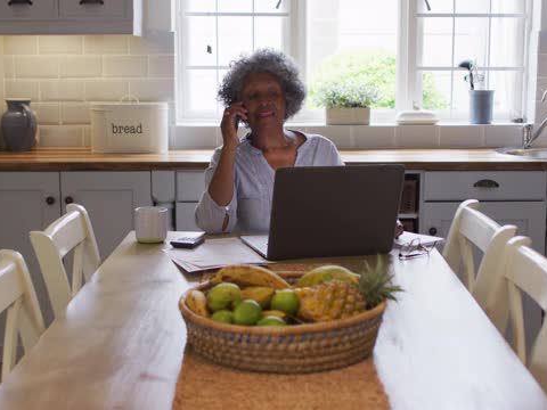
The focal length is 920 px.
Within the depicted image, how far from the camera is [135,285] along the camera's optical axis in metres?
2.09

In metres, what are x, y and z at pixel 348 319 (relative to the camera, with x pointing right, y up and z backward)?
(0.12, -0.18, -1.48)

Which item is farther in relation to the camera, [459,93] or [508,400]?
[459,93]

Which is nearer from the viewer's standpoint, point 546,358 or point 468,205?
point 546,358

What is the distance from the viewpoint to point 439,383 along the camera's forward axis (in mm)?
1458

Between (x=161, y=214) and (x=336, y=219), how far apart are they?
0.54 meters

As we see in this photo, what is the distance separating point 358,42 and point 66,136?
153 cm

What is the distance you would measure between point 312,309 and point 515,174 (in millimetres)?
2584

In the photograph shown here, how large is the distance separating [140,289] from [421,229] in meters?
2.09

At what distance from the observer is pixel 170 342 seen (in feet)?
5.44

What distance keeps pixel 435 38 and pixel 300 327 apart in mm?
3497

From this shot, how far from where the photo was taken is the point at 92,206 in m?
3.90

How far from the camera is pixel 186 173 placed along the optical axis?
3.86 m

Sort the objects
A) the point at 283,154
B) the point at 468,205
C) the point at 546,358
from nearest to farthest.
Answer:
the point at 546,358 → the point at 468,205 → the point at 283,154

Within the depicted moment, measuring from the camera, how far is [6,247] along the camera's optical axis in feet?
12.7

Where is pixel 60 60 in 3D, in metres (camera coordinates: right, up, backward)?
(-1.03, 0.70, -4.45)

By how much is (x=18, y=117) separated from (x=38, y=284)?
2.63ft

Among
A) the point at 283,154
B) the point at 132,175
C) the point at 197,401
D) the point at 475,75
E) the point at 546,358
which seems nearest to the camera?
the point at 197,401

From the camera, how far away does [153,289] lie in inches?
80.7

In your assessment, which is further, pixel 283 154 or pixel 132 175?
pixel 132 175

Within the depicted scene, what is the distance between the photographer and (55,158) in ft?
13.0

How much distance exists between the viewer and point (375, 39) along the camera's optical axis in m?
4.69

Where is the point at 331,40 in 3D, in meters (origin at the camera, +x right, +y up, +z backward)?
(0.29, 0.83, -4.66)
